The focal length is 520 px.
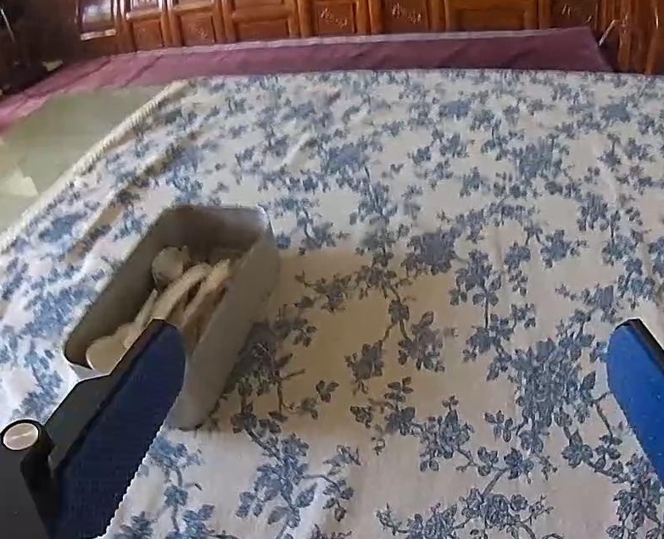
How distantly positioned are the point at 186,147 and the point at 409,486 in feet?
1.92

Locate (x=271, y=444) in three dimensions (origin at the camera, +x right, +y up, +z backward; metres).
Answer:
(-0.044, -0.125, -0.357)

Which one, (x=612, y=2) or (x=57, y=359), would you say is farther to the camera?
(x=612, y=2)

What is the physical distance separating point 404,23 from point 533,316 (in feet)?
4.01

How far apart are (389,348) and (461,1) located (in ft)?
4.04

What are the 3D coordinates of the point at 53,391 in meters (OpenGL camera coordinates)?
(-0.250, -0.118, -0.414)

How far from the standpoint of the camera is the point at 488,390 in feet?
1.18

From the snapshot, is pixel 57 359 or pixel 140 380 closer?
pixel 140 380

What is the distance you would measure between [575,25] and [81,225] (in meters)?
1.31

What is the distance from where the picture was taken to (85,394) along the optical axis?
92 millimetres

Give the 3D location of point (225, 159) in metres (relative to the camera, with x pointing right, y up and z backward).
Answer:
(-0.146, 0.144, -0.686)

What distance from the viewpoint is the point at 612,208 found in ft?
1.58

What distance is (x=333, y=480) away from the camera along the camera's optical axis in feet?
1.07

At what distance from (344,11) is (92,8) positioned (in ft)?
3.43

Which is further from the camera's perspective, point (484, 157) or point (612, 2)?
point (612, 2)

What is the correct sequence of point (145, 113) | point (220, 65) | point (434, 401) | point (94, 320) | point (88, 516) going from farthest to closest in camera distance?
point (220, 65), point (145, 113), point (94, 320), point (434, 401), point (88, 516)

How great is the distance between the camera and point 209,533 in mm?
307

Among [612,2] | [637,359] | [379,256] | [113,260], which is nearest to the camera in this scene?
[637,359]

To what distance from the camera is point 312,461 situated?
34.1 centimetres

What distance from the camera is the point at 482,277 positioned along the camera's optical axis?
1.464 ft

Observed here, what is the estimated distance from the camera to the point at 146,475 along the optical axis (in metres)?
0.34

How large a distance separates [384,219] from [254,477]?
0.975ft

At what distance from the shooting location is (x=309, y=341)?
425mm
